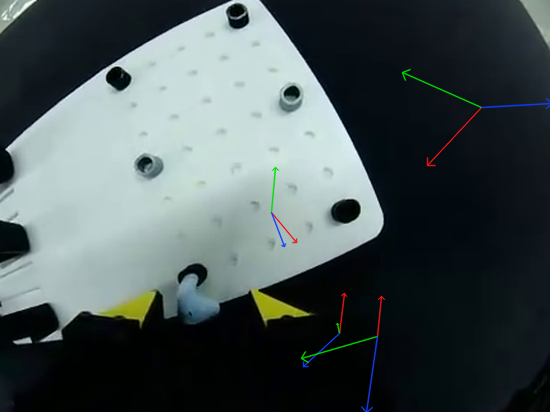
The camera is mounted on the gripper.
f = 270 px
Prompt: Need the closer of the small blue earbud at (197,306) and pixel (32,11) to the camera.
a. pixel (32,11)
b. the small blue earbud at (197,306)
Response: b.

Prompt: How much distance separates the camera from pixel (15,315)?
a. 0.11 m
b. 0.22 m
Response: a.

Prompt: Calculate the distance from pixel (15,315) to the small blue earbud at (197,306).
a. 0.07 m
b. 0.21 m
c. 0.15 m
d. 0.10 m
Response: c.

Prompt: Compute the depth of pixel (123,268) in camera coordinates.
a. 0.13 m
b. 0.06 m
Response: a.

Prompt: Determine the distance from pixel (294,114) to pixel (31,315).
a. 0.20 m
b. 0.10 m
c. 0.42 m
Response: a.

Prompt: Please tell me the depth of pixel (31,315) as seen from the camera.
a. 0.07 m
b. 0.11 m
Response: b.

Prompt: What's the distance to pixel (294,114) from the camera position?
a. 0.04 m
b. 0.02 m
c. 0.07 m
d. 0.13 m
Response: d.

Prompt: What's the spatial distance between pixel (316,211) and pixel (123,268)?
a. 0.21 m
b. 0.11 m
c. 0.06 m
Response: b.

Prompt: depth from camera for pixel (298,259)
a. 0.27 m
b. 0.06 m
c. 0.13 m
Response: c.

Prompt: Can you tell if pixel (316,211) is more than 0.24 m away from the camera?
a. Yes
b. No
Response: b.

